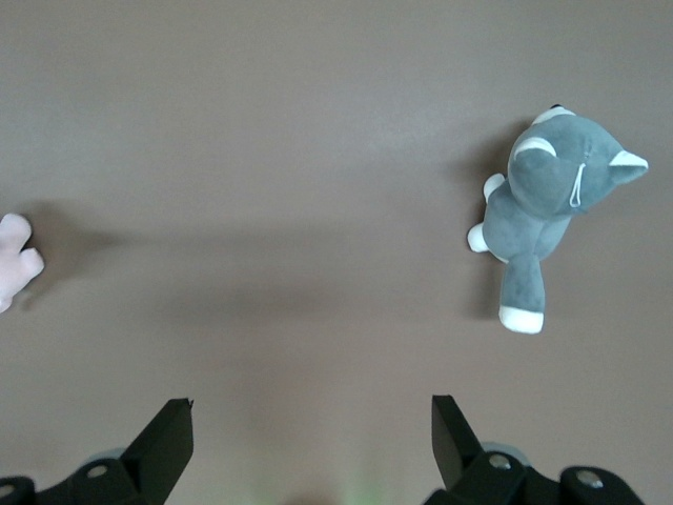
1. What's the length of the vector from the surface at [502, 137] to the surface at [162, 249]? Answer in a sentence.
The distance is about 511 millimeters.
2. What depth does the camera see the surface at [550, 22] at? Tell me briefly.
About 528 millimeters.
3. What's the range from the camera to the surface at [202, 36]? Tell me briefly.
Somewhere near 540 millimeters.
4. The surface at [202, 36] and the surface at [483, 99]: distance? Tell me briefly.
Roughly 387 millimeters in a straight line.
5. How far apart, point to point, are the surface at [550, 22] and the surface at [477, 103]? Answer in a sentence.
The distance is about 135 millimeters.
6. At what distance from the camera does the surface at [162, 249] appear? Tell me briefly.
Maybe 600 millimeters.
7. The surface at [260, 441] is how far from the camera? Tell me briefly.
662 millimeters from the camera.
